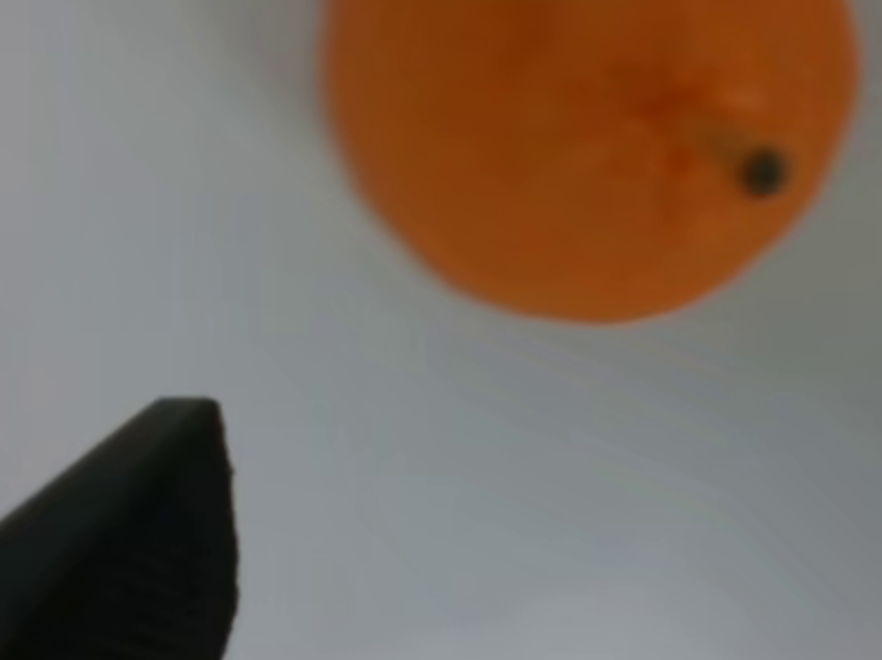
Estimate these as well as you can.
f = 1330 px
> How far in front of the end effector tip, along its axis, is the orange @ (586, 16)? Roughly is fine. Answer in a sentence.
The axial distance from the jaws to the orange @ (586, 16) is 8 centimeters.
> what's the in-plane offset to the orange @ (586, 16) from the tool tip's line
Roughly is fine. Answer in a sentence.
Pointing the fingers straight at the orange @ (586, 16) calls for a shift of 1 centimeter to the left and 2 centimeters up.
